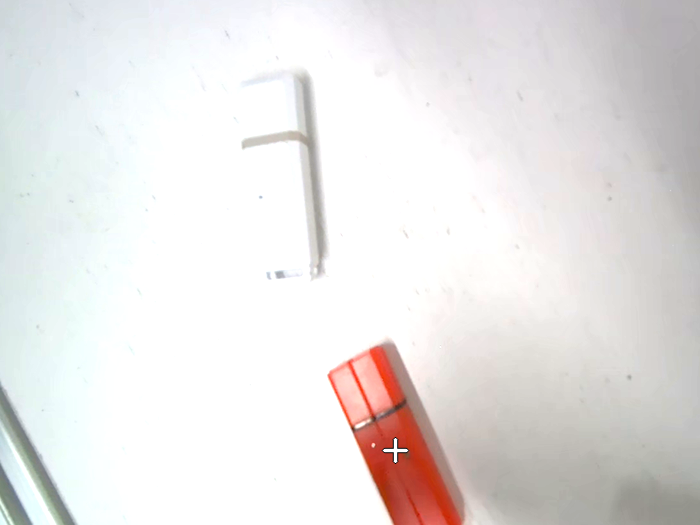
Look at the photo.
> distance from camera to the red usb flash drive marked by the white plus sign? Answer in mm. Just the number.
117
